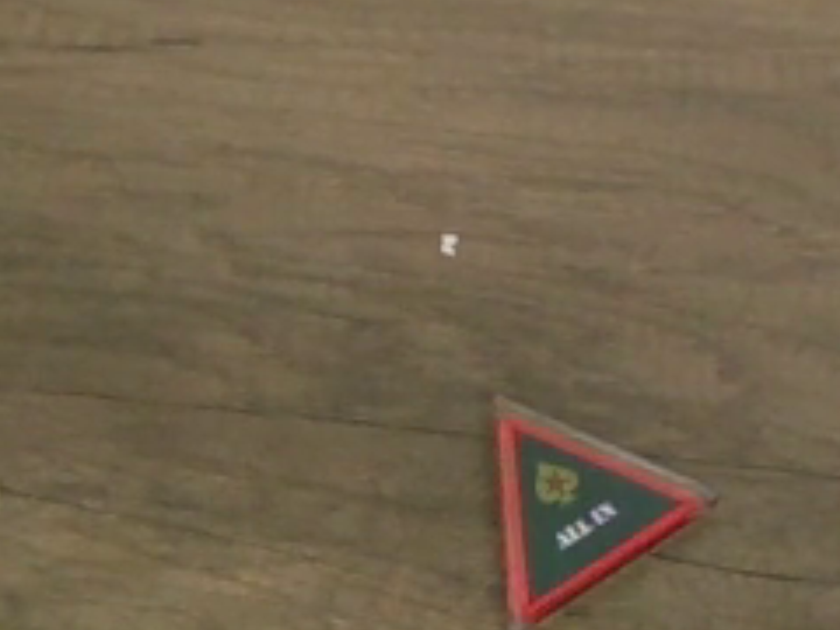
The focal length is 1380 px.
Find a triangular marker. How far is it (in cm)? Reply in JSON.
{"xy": [593, 505], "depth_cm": 37.9}
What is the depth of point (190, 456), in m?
0.387
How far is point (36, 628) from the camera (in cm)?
35.3
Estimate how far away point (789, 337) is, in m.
0.423
